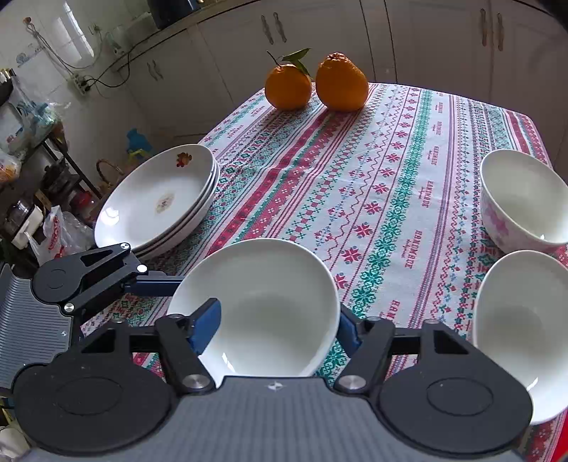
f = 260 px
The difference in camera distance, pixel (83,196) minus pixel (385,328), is 113.2 cm.
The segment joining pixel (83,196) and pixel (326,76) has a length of 147.9 cm.
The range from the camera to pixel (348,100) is 33.3 cm.
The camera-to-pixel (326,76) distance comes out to 31.9 cm.
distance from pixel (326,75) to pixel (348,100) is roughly 4.8 cm
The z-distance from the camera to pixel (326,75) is 31.7 cm.
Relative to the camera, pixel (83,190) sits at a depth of 123.7 cm.
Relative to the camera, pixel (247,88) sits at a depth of 112.8 cm.
